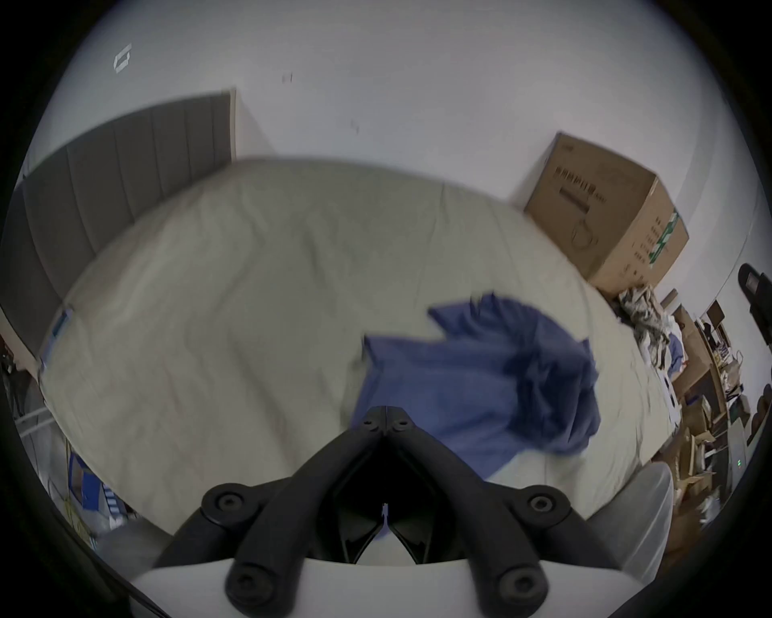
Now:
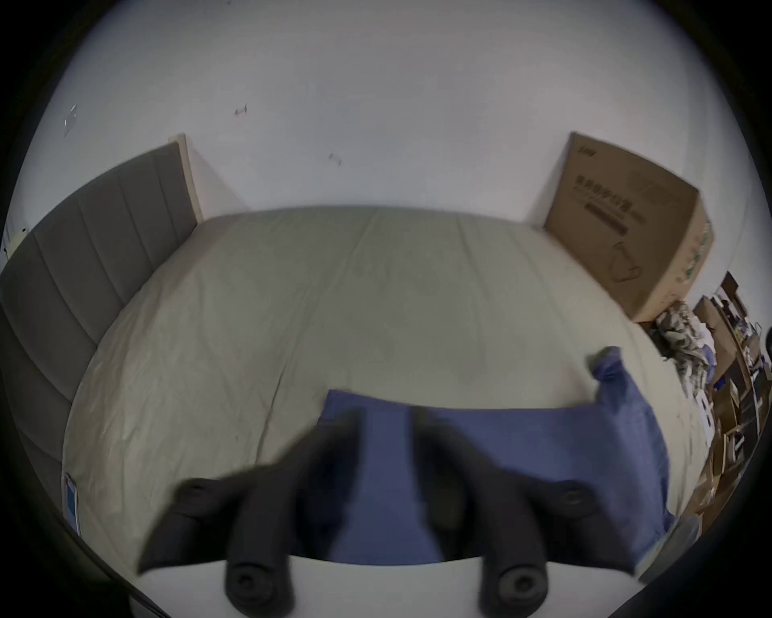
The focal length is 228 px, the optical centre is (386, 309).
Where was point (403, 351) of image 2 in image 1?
[376, 226]
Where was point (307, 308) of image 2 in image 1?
[318, 201]
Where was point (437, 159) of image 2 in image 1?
[435, 137]
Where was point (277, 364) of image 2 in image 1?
[291, 219]
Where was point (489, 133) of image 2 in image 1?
[481, 122]
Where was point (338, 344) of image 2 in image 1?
[334, 216]
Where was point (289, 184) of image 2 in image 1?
[314, 140]
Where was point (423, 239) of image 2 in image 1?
[410, 187]
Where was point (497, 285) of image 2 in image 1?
[459, 218]
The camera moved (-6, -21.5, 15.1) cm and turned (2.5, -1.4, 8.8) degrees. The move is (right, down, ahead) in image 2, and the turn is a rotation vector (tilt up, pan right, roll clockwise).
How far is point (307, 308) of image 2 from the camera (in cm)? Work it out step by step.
In image 1: (318, 201)
Lens distortion: too large to triangulate
Depth by eye ≈ 37.5 cm
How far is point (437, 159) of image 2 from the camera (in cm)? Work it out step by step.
In image 1: (435, 137)
Lens distortion: too large to triangulate
Depth by eye ≈ 68.1 cm
